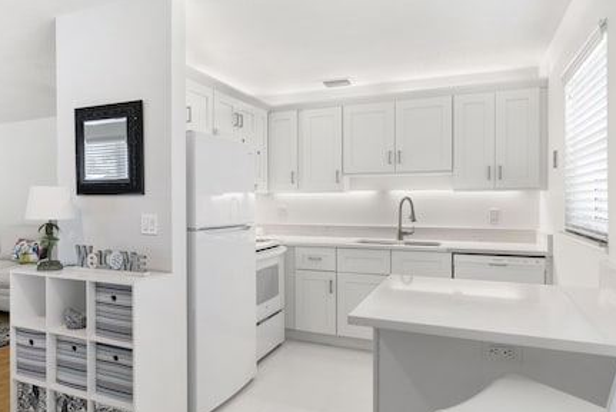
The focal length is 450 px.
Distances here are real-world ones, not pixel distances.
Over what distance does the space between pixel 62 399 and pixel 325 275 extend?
2325 millimetres

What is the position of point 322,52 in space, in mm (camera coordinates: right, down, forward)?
(99, -1190, 3485)

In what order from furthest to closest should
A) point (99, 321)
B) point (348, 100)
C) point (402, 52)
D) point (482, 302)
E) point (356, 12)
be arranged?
1. point (348, 100)
2. point (402, 52)
3. point (356, 12)
4. point (99, 321)
5. point (482, 302)

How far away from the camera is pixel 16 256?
5.01 meters

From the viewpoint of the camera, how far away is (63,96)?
2589mm

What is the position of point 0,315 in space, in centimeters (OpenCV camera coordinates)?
(-341, 121, 463)

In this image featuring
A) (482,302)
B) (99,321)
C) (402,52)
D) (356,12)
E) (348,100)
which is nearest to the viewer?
(482,302)

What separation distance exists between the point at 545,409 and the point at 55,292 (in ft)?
7.31

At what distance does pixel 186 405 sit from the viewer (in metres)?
2.46

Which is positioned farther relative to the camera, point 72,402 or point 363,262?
point 363,262

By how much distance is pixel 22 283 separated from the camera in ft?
7.78

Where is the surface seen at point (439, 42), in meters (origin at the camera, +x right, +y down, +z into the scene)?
(0.95, -1.20, 3.38)

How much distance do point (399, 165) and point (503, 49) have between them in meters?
1.22

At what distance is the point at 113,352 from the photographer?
2.13 metres

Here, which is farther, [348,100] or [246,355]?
[348,100]

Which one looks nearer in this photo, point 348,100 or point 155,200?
point 155,200

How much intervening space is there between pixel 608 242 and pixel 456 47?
6.40ft

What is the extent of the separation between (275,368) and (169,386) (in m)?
1.30

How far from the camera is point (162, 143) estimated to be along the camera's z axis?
2.36 meters

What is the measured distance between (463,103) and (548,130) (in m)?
0.68

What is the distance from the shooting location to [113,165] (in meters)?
2.46

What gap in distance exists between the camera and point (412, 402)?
1613 mm

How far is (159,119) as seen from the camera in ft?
7.74
